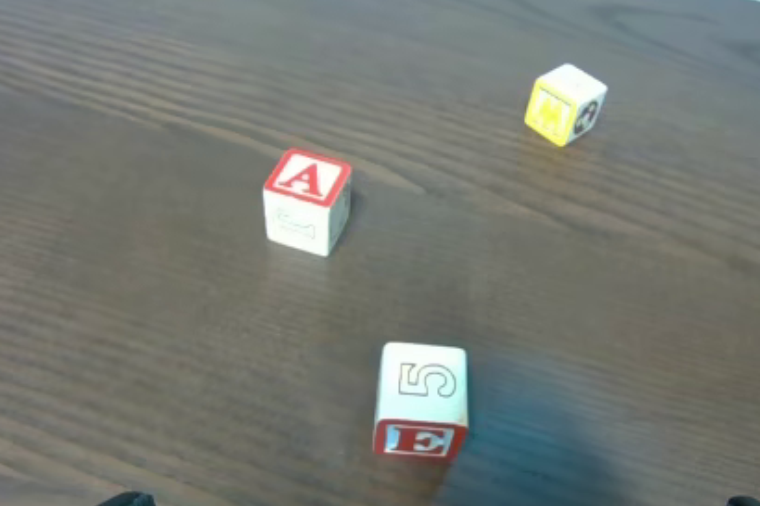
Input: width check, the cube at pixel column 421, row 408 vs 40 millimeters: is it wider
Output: no
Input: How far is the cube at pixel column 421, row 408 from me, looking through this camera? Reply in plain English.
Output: The picture puts the cube at pixel column 421, row 408 at a depth of 198 millimeters.
